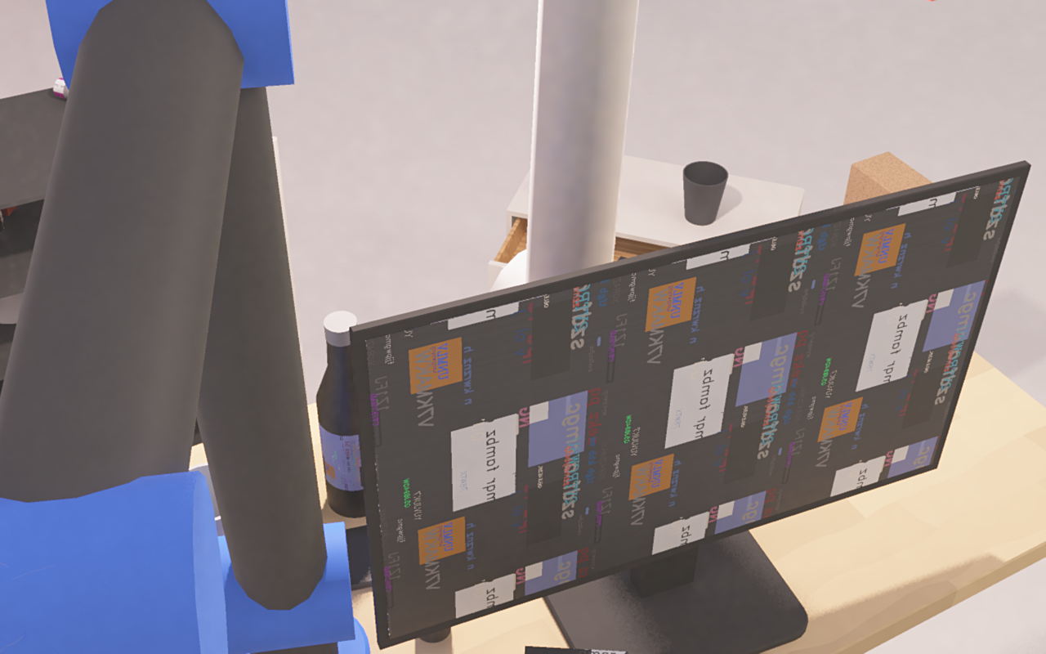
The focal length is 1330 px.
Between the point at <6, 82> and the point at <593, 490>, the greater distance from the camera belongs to the point at <6, 82>.
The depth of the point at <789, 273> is 1032 millimetres.
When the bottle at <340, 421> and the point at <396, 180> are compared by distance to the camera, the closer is the bottle at <340, 421>.
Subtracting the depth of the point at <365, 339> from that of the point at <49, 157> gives 1172 millimetres.
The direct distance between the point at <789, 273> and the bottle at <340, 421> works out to 452 millimetres.
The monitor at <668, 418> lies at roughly 1083 millimetres from the camera.
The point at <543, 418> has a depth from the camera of 1022 millimetres.
